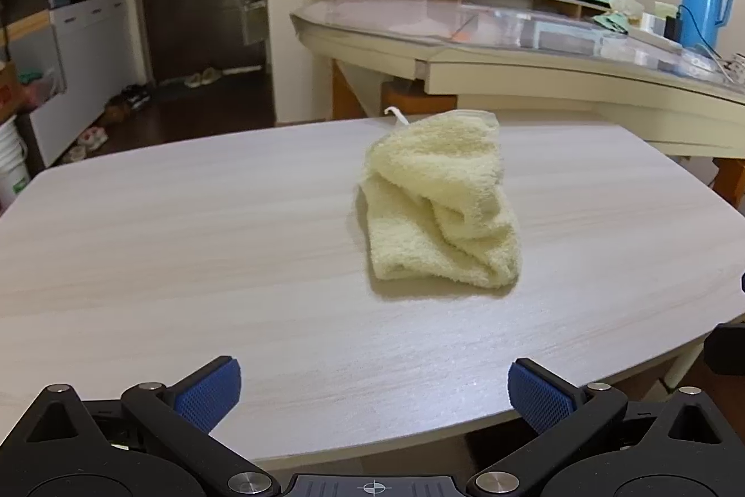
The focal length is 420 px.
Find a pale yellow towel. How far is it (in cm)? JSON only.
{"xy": [442, 216], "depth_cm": 25.7}
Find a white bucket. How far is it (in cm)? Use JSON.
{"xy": [13, 177], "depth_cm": 137.3}
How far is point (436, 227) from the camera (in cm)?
26.4
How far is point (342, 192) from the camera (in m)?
0.343
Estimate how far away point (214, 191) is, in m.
0.347
